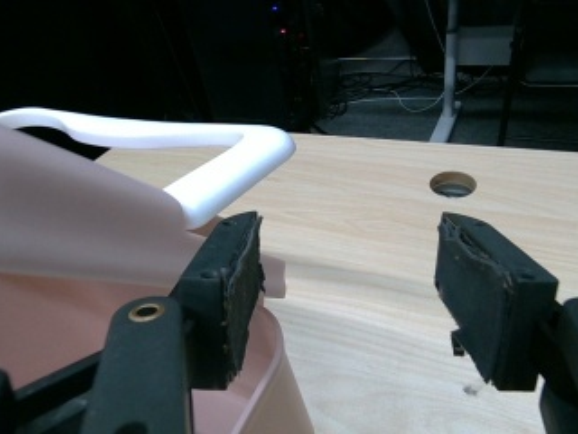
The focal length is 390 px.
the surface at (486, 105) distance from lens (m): 1.687
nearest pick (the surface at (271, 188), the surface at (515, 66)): surface at (271, 188)
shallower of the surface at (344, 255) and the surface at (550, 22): surface at (344, 255)
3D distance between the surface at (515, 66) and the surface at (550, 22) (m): 0.124
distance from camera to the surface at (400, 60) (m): 2.068
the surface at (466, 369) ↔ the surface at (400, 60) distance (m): 2.086
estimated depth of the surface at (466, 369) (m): 0.272
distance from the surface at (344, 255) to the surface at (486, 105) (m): 1.636
